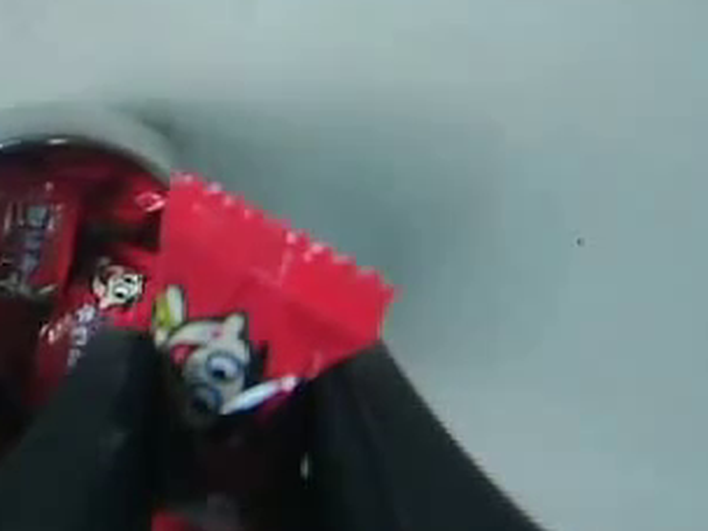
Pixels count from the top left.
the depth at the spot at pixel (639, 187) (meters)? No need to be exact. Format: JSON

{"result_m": 0.31}

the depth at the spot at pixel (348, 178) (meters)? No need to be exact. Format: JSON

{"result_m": 0.29}

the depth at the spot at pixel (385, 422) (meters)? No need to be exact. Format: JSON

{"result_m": 0.10}

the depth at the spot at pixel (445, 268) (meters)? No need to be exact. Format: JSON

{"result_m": 0.30}

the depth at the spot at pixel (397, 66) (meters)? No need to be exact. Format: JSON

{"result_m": 0.29}

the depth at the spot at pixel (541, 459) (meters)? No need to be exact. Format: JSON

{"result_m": 0.31}

